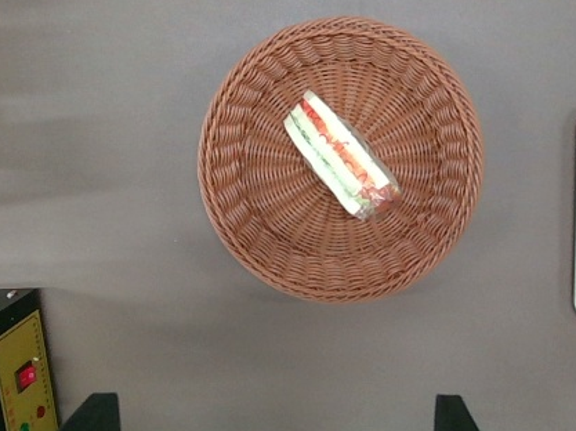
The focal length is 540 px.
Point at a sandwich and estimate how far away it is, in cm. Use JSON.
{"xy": [341, 156], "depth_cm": 50.6}
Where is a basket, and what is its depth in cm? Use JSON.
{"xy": [249, 210], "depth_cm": 60.1}
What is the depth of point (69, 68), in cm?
58.4
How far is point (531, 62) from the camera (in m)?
0.582
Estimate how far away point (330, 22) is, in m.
0.518
